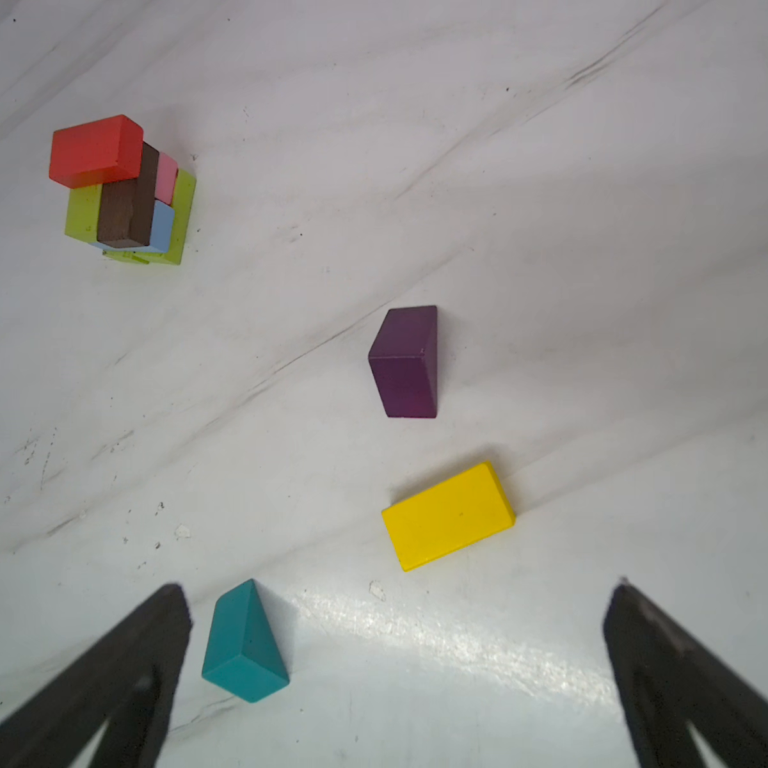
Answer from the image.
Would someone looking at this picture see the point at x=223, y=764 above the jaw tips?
no
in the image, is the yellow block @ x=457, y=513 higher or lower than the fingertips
higher
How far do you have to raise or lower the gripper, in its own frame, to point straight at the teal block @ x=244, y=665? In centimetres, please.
down by 15.1 cm
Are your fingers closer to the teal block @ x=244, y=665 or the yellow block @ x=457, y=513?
the yellow block
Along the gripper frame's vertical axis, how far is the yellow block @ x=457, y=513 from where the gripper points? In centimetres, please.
down by 6.7 cm
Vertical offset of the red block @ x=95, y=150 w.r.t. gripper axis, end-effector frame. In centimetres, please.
up by 7.8 cm
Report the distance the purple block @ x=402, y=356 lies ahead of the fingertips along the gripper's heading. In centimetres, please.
12.8 cm
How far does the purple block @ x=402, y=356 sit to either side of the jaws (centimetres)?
right by 0.7 cm
